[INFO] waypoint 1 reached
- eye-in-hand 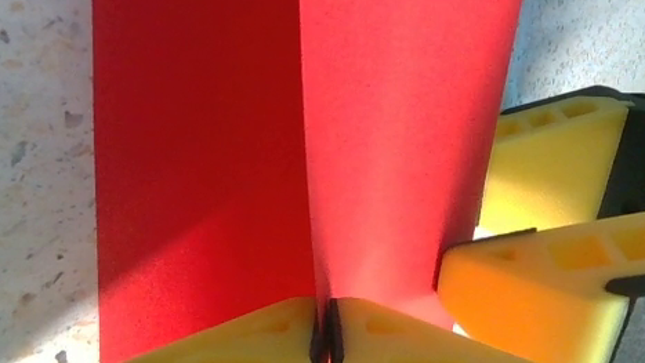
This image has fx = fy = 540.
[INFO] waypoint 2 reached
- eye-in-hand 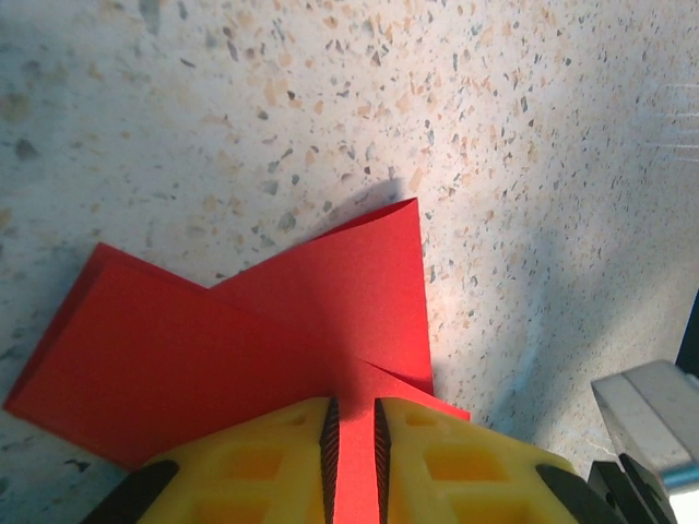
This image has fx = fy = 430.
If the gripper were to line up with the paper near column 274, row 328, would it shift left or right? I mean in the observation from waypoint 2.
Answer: Left.
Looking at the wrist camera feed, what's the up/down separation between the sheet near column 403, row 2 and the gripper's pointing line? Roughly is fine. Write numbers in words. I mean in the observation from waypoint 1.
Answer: Up: fifty-one millimetres.
